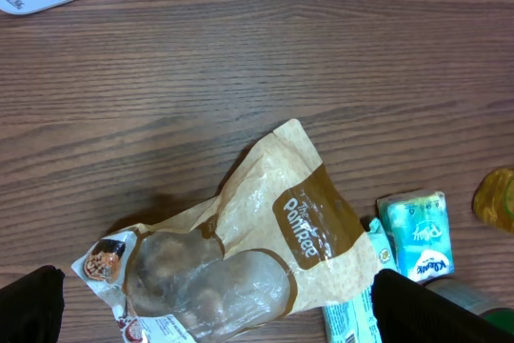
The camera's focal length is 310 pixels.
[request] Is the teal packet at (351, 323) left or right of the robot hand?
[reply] Right.
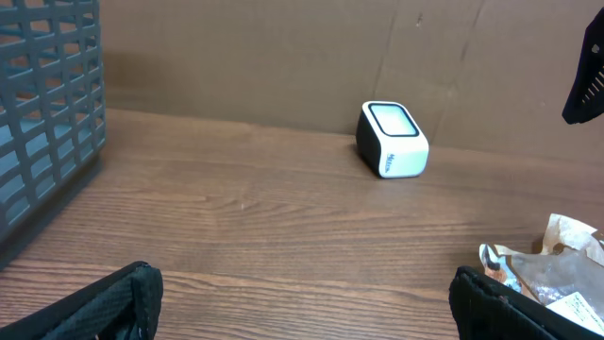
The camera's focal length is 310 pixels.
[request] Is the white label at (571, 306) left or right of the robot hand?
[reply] Right.
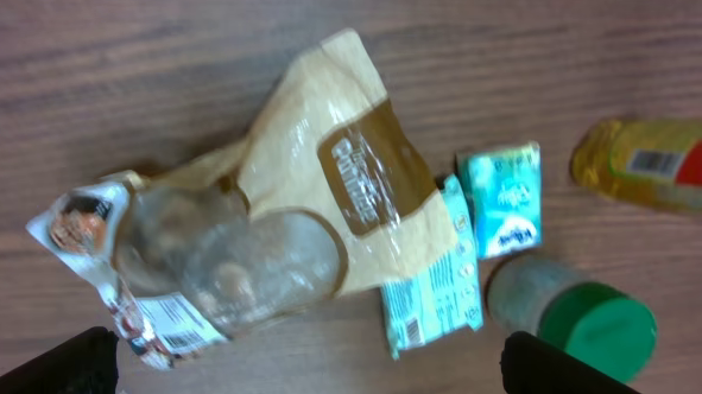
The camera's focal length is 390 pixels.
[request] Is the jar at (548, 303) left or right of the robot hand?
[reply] Right.
